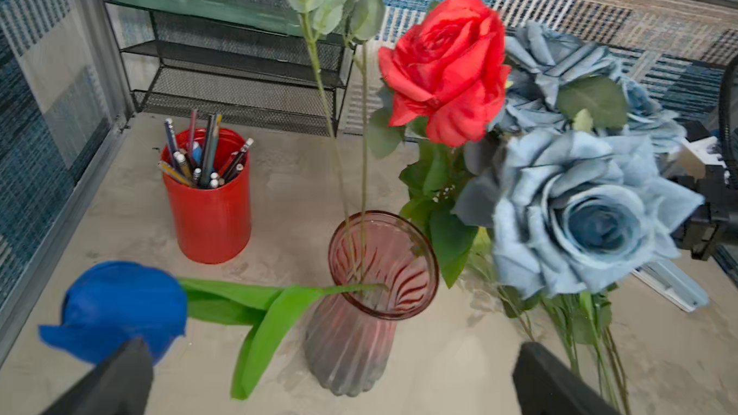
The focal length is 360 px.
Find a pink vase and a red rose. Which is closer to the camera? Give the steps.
Pink vase: at (351, 329), depth ≈ 33.5 cm
Red rose: at (445, 73), depth ≈ 22.4 cm
Comparison: 22.4 < 33.5
Closer to the camera: red rose
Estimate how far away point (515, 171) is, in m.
0.19
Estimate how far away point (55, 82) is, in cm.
53.4
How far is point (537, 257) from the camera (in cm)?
18.7
